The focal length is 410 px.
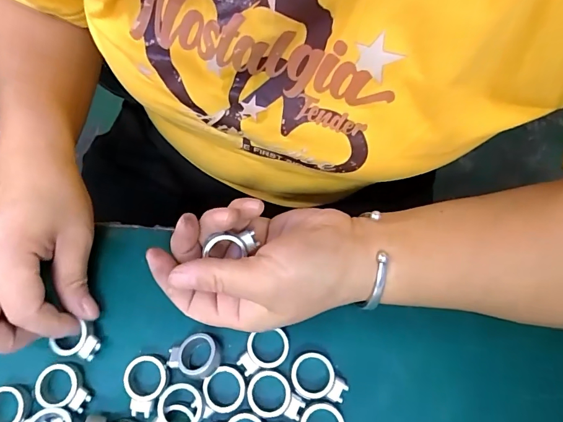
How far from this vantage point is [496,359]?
0.860 feet

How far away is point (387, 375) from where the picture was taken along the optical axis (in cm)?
26.0

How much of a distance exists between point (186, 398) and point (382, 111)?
0.202 m

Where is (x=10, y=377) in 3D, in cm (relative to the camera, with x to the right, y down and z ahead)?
(-17.3, 10.6, 24.7)

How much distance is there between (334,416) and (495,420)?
0.095 meters

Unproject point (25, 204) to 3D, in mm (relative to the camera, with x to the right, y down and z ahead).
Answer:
(-145, -4, 219)

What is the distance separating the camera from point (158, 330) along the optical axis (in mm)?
259

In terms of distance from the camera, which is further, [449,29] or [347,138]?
[347,138]

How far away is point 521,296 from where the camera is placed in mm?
225

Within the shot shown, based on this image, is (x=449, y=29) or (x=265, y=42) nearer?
(x=449, y=29)

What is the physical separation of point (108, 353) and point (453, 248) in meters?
0.218

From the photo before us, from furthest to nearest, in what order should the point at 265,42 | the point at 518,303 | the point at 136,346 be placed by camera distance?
1. the point at 136,346
2. the point at 518,303
3. the point at 265,42

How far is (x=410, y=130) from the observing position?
0.215 meters

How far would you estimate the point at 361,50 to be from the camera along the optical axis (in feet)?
0.638

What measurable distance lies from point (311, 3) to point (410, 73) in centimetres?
5.6

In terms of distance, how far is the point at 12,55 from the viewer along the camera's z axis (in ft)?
0.896

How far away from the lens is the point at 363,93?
208 millimetres

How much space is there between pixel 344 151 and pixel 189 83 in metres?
0.099

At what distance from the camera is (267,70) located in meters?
0.222

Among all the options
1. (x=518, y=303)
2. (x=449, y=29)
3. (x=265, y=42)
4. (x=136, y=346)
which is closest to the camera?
(x=449, y=29)

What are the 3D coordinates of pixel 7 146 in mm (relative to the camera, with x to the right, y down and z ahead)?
(-177, -41, 250)

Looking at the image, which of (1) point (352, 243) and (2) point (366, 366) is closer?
(1) point (352, 243)

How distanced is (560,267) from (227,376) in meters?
0.193
